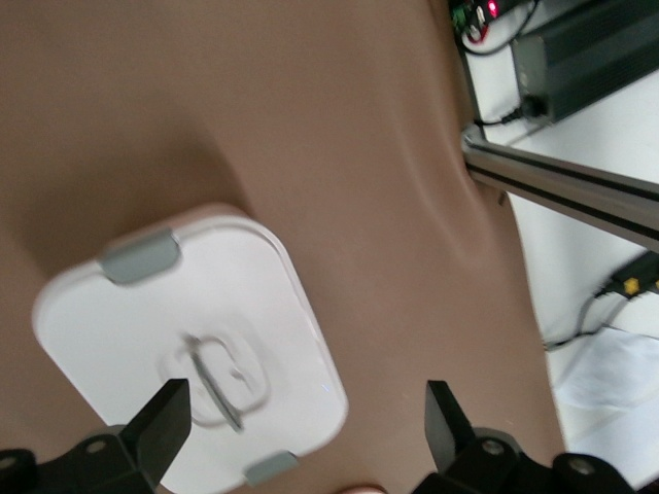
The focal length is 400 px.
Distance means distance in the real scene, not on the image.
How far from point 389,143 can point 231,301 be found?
0.974 feet

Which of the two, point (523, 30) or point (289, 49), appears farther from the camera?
point (523, 30)

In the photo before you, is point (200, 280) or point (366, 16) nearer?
point (200, 280)

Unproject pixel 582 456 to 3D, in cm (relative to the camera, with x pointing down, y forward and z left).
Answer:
(5.1, 9.9, -6.3)

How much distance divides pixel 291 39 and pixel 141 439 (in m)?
0.447

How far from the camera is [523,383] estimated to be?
815mm

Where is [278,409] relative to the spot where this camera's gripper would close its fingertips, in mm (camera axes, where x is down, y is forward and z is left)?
(119, 293, 52)

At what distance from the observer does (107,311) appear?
35.4 centimetres

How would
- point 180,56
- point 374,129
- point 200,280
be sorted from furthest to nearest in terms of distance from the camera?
point 374,129
point 180,56
point 200,280

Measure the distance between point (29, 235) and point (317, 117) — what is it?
1.192 ft

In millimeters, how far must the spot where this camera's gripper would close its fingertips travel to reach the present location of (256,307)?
242

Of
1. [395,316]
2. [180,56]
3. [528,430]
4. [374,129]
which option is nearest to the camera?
[180,56]

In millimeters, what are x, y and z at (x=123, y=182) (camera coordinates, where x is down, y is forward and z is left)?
(-80, 460, 243)

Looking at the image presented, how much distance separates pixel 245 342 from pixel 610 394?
90.9 centimetres

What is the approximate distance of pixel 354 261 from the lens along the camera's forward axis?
588mm

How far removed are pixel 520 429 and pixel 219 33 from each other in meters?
0.943

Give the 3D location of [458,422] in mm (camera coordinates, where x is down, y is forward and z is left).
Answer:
(51, 119, -38)

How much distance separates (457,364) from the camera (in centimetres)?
73.7

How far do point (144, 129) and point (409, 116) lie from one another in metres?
0.324

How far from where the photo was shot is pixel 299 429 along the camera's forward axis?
0.477 metres

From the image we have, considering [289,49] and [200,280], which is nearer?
[200,280]

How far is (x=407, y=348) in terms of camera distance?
0.685 m

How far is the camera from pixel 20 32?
1.259ft

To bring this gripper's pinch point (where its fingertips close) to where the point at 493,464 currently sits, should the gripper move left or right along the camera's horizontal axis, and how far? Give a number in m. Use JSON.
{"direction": "right", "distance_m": 0.050}

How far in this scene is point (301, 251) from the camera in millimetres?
557

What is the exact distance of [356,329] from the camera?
638 mm

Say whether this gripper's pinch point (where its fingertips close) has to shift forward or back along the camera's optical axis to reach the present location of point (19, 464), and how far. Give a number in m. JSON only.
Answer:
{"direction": "back", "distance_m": 0.069}
